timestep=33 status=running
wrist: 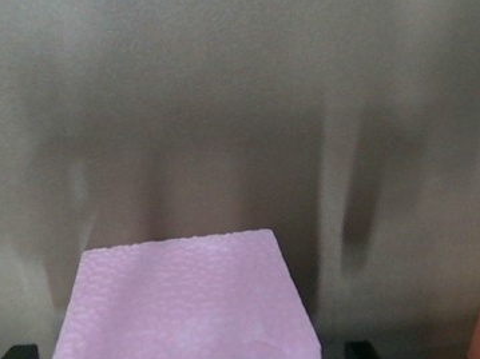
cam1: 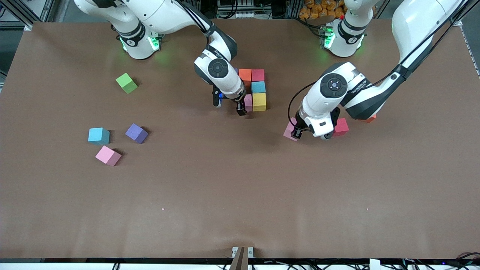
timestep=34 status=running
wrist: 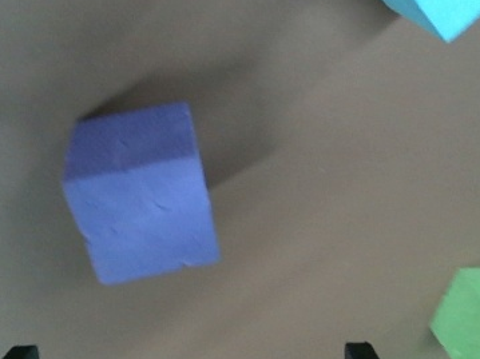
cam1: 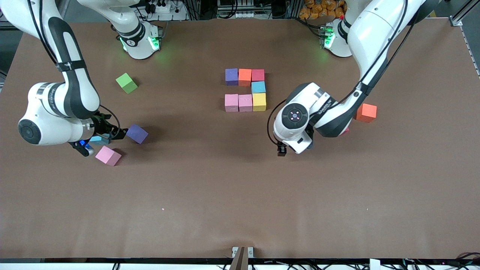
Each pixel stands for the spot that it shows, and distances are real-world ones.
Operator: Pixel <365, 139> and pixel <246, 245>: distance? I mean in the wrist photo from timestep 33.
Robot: Approximately 4.9cm
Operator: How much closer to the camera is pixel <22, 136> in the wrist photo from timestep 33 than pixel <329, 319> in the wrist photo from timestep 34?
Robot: 22.9cm
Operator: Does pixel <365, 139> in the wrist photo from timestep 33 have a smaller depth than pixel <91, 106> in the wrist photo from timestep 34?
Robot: Yes
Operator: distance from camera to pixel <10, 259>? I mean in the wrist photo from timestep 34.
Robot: Approximately 29.8cm
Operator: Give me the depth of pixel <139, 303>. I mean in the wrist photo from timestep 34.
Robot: Approximately 33.6cm
